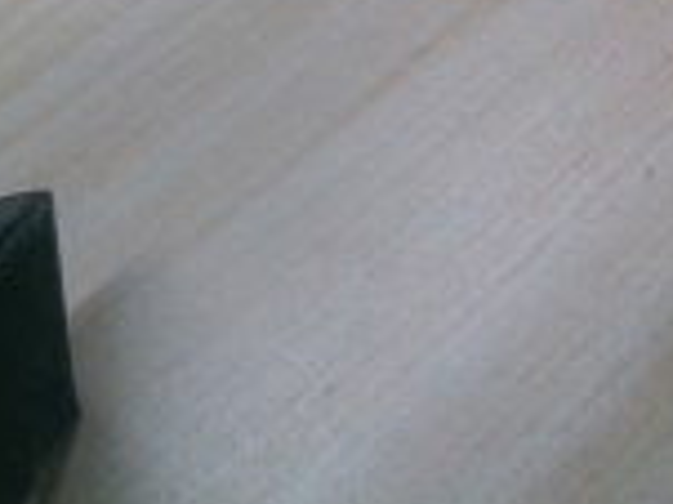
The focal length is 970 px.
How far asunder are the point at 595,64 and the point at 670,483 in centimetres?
5.2

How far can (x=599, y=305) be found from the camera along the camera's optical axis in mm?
108

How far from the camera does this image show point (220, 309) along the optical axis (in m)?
0.108

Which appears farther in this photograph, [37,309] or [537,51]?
[537,51]

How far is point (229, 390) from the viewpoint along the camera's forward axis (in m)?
0.104

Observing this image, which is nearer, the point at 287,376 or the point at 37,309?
the point at 37,309

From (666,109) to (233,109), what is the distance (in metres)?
0.054

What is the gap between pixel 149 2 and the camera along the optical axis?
12.7cm

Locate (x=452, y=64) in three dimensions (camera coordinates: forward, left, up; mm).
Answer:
(121, -15, 24)

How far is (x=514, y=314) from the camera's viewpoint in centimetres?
10.7

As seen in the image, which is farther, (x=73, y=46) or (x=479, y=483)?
(x=73, y=46)

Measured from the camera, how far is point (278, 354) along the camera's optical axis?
0.106 metres

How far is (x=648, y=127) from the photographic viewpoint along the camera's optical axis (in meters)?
0.117

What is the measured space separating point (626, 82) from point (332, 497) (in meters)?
0.062

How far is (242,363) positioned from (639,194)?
5.0cm

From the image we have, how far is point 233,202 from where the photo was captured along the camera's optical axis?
114 millimetres

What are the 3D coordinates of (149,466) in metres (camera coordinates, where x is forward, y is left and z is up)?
(0.101, 0.019, -0.022)

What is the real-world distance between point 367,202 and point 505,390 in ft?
0.088

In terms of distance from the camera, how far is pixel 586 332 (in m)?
0.106

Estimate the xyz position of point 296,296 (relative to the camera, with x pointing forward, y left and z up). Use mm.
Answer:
(109, 4, -5)
